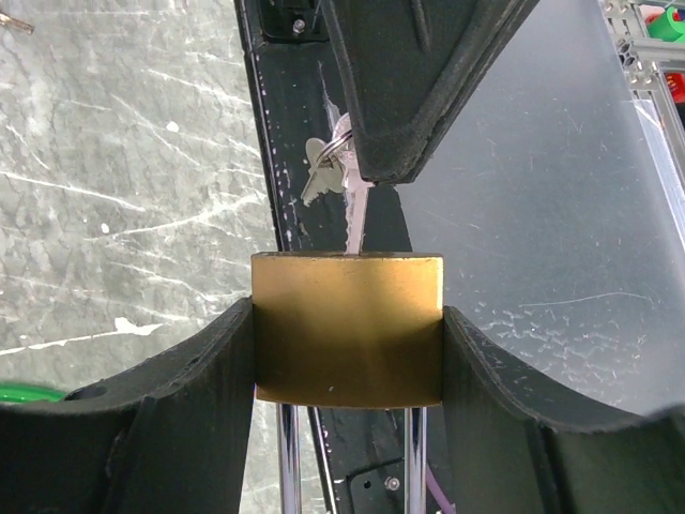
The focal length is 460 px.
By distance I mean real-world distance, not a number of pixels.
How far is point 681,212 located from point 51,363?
71.2 cm

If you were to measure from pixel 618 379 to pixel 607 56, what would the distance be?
1.438ft

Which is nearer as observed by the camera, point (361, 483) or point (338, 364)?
point (338, 364)

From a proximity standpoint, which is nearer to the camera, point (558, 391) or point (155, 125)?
point (558, 391)

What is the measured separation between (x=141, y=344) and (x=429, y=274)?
306 mm

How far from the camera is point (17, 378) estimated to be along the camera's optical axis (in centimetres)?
34.2

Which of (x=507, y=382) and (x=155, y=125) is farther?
(x=155, y=125)

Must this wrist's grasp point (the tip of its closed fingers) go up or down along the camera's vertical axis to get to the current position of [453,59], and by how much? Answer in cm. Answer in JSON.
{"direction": "up", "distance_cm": 6.6}

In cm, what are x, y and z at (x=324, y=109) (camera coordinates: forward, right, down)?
(46.3, -1.7, -14.6)

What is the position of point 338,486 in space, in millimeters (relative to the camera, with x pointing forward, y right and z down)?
(380, -3, 189)

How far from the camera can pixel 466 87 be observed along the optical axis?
0.384 feet

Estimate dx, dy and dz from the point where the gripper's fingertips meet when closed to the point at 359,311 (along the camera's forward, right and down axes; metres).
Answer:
(-0.019, 0.000, -0.003)

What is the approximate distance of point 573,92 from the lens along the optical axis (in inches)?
22.55

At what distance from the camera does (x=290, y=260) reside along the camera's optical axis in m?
0.133

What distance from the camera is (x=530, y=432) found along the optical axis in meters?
0.059

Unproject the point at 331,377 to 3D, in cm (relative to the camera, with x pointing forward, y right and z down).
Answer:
(13.3, -0.3, 3.5)

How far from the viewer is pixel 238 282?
1.316ft

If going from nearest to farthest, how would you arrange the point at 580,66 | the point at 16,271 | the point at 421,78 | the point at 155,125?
1. the point at 421,78
2. the point at 16,271
3. the point at 155,125
4. the point at 580,66

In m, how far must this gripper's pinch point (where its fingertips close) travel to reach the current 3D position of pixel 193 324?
0.267

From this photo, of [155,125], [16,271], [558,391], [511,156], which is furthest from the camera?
[511,156]

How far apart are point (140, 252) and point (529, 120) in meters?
0.444

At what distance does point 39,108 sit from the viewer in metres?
0.394

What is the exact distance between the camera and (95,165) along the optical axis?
394 millimetres

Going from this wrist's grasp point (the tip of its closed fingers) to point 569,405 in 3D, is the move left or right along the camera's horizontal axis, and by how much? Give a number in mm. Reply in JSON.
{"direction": "right", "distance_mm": 31}

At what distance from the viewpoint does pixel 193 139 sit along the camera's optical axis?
422 millimetres

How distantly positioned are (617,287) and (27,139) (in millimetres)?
597

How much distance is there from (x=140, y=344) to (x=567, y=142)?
51.1 cm
